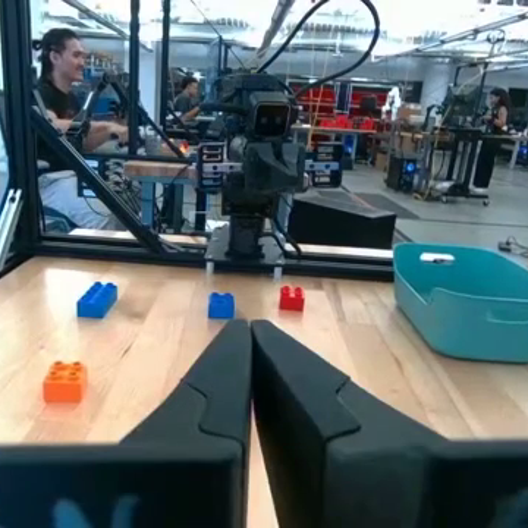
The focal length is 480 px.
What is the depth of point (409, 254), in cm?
68.5
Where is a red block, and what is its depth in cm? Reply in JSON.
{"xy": [292, 294], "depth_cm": 63.8}
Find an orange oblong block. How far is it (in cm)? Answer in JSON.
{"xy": [63, 382], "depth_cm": 41.2}
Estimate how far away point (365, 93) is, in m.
4.562
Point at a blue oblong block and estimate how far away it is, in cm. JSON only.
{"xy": [100, 298], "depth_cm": 59.1}
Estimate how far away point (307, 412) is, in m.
0.072
